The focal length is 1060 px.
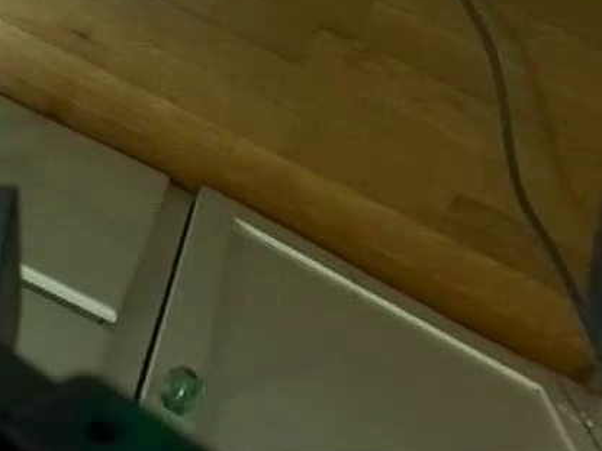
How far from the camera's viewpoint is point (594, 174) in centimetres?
134.7

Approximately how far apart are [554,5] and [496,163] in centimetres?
19.7

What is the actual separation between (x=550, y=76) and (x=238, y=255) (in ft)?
1.422

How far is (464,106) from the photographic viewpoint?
4.318 feet

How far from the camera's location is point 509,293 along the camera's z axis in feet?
4.568

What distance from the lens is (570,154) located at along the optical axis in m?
1.338

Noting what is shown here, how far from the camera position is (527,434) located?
44.16 inches

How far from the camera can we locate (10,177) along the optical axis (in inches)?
40.09

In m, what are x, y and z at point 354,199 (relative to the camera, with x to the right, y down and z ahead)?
(0.062, -0.034, 1.350)

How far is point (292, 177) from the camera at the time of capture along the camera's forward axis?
1340 mm

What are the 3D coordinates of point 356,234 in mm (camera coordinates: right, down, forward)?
(64, 9, 1364)

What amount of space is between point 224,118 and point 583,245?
1.495ft

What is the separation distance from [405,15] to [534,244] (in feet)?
1.059

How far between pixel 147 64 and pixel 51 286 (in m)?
0.507

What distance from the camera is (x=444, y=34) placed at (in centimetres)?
128.7

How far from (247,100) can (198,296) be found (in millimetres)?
394

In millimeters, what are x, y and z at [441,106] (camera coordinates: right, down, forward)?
(163, -144, 1315)

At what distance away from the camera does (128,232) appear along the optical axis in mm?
1052
